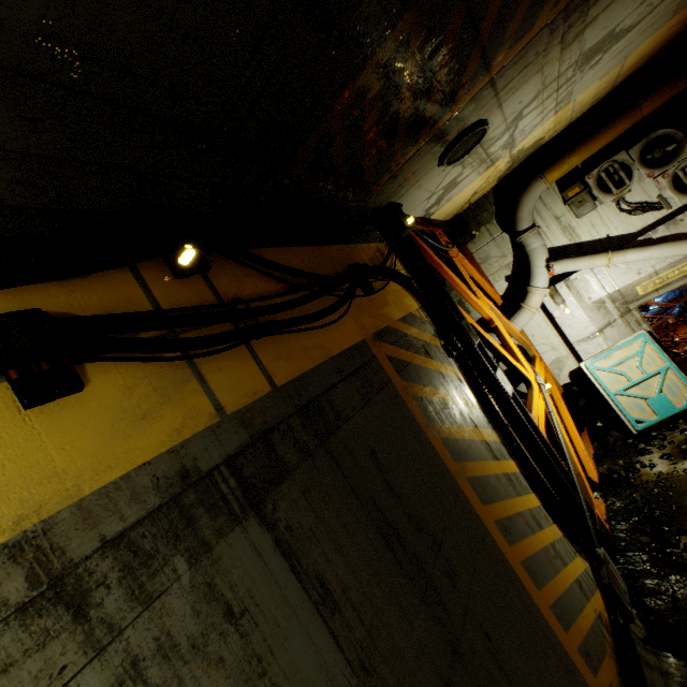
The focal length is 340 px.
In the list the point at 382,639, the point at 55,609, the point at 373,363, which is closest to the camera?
the point at 55,609

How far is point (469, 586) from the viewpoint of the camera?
2646 mm

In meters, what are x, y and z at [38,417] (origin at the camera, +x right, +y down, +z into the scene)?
(-1.18, 0.28, 1.33)

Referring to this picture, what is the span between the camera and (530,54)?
4.05 metres

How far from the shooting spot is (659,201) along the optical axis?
7.88 meters

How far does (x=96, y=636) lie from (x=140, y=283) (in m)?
1.56

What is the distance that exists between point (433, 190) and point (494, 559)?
6.02 meters

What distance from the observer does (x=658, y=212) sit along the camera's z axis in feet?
26.1

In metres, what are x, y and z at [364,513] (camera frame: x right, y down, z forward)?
(0.14, 1.12, 2.26)

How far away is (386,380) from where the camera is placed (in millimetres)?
3270

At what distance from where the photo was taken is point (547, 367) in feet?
32.3

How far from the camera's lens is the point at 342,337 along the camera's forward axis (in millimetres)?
3098

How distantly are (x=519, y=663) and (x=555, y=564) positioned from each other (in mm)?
1669

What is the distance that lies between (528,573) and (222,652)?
3.21 m

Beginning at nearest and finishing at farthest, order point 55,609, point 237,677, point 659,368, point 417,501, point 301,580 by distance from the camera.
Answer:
point 55,609
point 237,677
point 301,580
point 417,501
point 659,368

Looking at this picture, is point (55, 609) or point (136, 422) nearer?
point (55, 609)

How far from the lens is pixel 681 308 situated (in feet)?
41.6

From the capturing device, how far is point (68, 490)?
4.23ft

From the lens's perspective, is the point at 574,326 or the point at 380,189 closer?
the point at 380,189

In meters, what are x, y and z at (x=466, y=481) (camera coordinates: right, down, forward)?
(1.21, 1.36, 3.39)

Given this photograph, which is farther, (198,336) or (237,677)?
(198,336)

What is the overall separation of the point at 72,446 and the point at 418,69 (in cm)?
381

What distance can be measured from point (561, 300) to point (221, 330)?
31.1 ft
